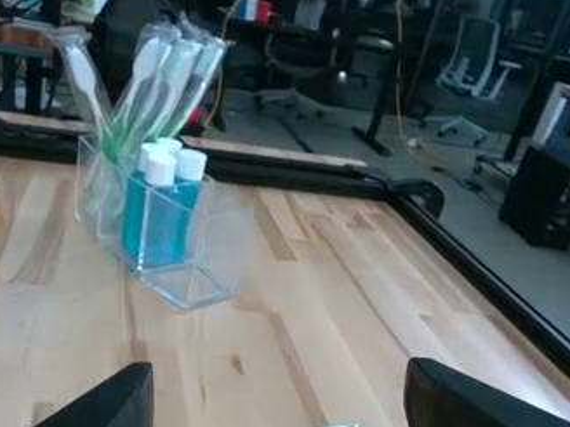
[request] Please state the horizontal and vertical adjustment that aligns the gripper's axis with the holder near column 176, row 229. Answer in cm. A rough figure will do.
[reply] Left: 6 centimetres, down: 6 centimetres
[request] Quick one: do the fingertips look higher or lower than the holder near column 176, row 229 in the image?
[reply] Lower
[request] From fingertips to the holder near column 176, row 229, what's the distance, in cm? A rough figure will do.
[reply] Approximately 37 centimetres
